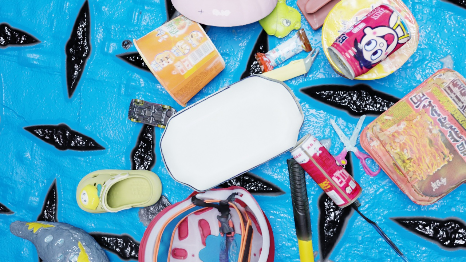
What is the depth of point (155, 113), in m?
0.67
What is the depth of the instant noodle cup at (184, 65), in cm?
61.5
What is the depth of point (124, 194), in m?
0.64
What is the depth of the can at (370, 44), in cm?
47.7
